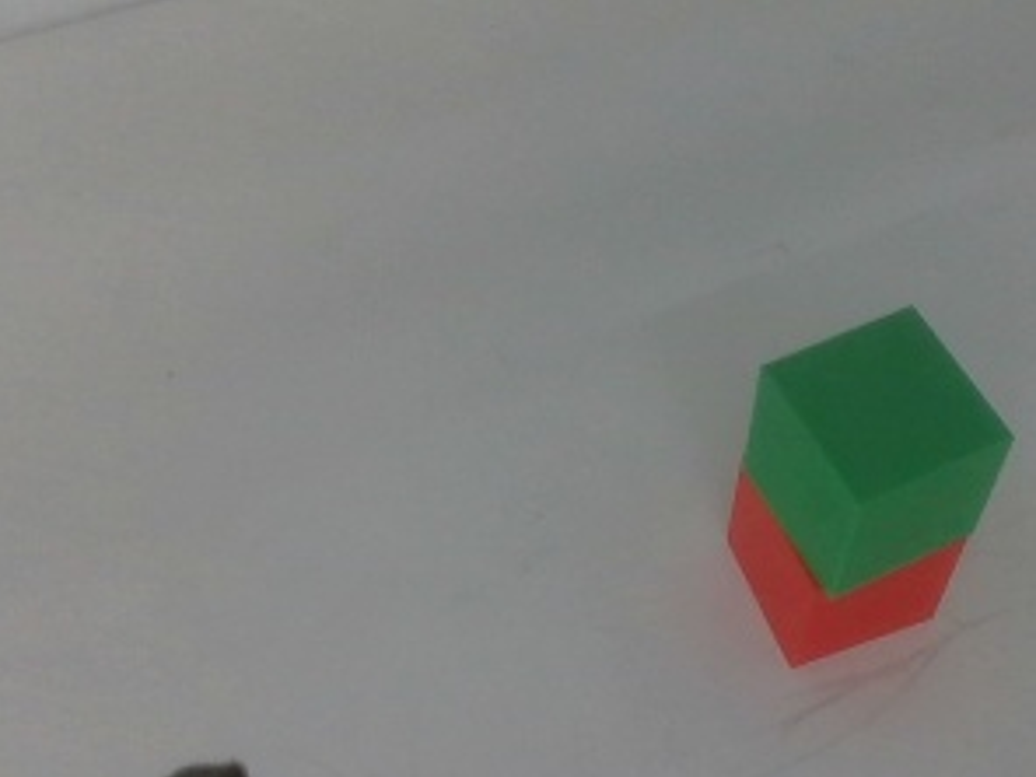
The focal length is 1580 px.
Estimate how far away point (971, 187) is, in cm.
61.0
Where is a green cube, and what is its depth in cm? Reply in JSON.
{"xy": [880, 439], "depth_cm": 40.3}
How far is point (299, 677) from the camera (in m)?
0.478
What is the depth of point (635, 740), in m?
0.473
